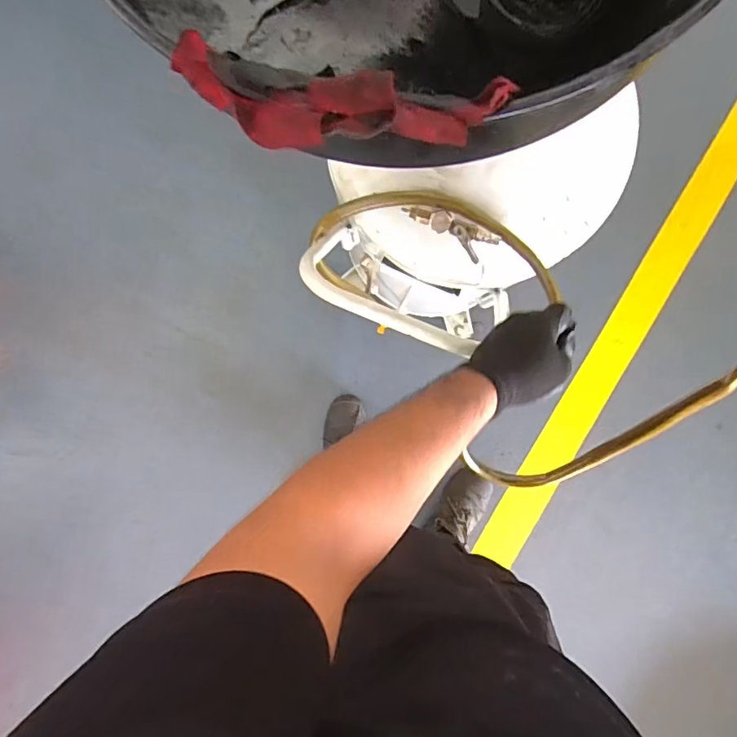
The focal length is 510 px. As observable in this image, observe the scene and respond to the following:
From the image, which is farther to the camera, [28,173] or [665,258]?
[28,173]

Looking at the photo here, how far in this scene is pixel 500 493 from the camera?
1.26 m

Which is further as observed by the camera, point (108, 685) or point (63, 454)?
point (63, 454)

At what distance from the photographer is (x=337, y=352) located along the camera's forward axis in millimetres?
1273

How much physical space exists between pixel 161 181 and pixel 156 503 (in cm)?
85.4

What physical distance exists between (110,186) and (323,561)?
1451 mm

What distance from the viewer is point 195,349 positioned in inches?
51.11

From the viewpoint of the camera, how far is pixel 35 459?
1.33 meters

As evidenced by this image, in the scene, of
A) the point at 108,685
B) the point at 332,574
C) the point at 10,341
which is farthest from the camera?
the point at 10,341

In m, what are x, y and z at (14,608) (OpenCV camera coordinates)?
(-0.857, 0.581, 1.234)

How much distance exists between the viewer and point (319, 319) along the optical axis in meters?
1.26

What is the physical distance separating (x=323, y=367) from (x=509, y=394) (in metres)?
0.84

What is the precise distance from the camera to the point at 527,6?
395mm

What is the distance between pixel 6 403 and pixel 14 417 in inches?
1.73

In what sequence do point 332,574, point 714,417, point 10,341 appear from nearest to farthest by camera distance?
point 332,574 → point 714,417 → point 10,341

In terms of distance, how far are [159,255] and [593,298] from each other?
3.833 ft

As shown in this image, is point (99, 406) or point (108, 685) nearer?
point (108, 685)

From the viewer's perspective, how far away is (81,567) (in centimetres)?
123.2

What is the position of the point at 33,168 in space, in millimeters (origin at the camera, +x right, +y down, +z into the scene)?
(-946, -566, 1444)

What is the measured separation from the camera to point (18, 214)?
1.44 meters

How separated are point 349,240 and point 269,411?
1.878ft

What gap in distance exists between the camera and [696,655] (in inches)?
50.90

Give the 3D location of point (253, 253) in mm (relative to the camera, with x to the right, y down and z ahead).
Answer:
(-290, -290, 1295)
